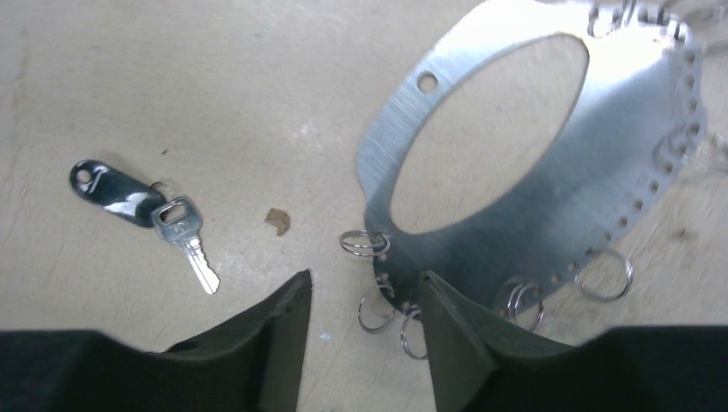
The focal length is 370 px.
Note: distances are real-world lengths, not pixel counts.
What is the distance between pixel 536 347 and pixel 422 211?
10.8 cm

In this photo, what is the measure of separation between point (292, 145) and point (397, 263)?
0.08 m

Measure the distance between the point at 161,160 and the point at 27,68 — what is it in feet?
0.29

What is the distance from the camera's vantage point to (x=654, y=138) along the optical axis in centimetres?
16.2

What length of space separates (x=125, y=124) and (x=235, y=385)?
0.18 m

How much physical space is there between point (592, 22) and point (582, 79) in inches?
0.94

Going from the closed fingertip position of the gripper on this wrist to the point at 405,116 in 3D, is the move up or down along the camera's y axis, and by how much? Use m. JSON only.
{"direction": "up", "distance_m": 0.070}

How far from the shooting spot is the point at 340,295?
0.19m

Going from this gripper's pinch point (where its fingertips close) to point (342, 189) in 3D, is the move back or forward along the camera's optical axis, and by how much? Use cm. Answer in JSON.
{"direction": "forward", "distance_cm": 3.4}

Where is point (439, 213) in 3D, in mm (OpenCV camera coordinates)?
(33, 1, 177)

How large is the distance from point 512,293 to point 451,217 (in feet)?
0.15

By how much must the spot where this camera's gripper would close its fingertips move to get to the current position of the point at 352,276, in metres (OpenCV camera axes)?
(-0.007, 0.007, 0.038)

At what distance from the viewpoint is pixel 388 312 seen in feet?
0.61

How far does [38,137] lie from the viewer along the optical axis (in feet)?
0.66

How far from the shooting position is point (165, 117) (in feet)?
0.62

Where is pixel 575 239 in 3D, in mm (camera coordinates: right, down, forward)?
(94, 13, 171)

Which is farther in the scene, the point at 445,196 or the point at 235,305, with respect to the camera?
the point at 235,305

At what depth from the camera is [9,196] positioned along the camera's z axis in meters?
0.21

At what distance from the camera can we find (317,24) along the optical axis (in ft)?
0.57

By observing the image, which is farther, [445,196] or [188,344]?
[445,196]

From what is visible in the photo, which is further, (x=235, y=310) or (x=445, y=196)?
(x=235, y=310)

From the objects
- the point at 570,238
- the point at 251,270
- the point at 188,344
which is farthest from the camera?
the point at 251,270

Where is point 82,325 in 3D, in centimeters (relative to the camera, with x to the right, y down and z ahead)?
(-16.4, 6.5, 21.0)

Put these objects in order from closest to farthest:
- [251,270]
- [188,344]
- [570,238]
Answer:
1. [188,344]
2. [570,238]
3. [251,270]

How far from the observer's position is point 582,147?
16.6 centimetres

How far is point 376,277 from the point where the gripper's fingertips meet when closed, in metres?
0.04

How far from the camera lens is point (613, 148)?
0.16 meters
